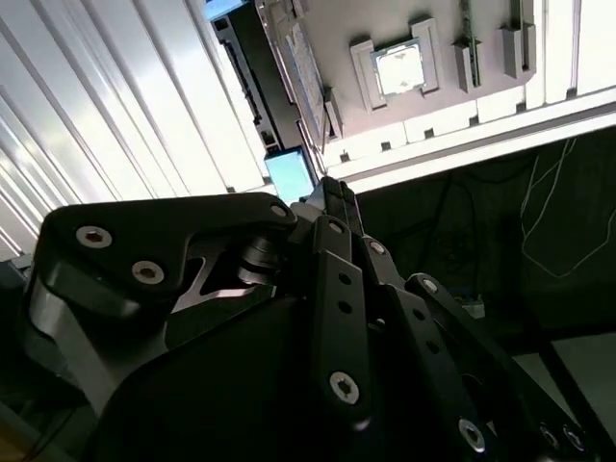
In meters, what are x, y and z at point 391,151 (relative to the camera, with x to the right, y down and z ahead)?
(0.079, -0.073, 0.357)

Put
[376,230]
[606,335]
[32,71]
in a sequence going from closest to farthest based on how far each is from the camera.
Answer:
[32,71]
[376,230]
[606,335]

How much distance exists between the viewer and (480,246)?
1407mm

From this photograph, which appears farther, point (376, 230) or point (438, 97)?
point (376, 230)

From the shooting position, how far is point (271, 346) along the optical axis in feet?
0.249

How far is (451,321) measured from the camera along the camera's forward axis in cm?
10.9

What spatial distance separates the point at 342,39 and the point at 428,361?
28.3 cm

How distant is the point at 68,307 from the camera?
70mm

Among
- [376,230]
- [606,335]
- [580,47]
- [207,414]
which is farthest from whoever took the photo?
[606,335]

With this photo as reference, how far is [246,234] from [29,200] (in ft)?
1.365

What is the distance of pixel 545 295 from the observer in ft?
5.024

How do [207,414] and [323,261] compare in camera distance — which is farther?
[323,261]

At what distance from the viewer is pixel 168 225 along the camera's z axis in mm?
87

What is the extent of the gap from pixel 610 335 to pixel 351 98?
1917 millimetres

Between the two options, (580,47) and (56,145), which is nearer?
(580,47)

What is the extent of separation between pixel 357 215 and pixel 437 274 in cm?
143.0

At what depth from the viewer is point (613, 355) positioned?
157.1cm

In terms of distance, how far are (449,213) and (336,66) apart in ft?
3.721

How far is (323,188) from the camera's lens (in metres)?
0.155

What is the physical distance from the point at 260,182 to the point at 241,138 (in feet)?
0.158

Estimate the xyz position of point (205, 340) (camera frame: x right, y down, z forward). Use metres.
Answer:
(-0.019, 0.021, 0.071)

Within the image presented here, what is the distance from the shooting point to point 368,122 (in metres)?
0.334

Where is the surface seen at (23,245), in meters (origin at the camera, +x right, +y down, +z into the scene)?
(-0.333, 0.020, 0.442)
